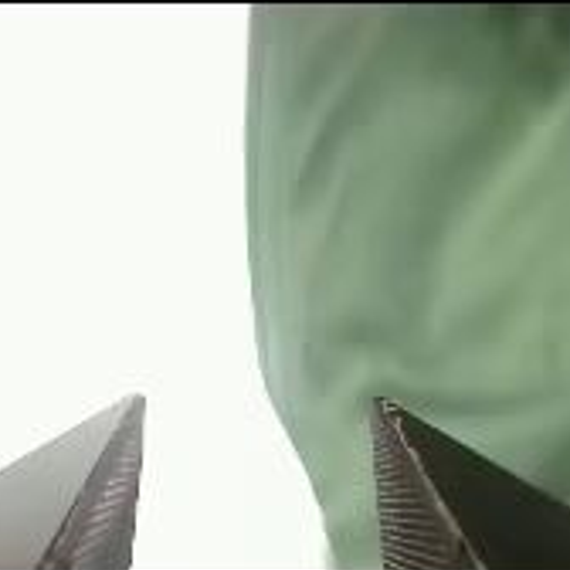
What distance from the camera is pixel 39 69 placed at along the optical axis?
19.8 cm

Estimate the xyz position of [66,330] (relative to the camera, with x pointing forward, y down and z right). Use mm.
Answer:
(244, 14, -66)

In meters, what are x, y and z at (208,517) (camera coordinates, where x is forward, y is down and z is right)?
(0.322, 0.092, -0.030)

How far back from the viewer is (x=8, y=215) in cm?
21.6

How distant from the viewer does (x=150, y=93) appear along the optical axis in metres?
0.213

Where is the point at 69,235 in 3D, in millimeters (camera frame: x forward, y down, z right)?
(227, -14, -60)

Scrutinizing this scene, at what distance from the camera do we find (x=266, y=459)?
1.036ft

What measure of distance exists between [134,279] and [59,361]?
3.6cm

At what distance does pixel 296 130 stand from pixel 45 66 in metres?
0.073

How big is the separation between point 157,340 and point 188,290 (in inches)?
0.81

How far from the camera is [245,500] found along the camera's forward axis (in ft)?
1.065

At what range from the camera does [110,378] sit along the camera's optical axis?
26.2 centimetres

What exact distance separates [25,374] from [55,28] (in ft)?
0.346

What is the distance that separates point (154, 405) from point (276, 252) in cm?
6.8

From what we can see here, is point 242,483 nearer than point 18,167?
No

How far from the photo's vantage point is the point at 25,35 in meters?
0.195

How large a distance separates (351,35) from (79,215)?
3.54 inches

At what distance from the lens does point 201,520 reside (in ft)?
1.054

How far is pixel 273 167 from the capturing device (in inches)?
9.49
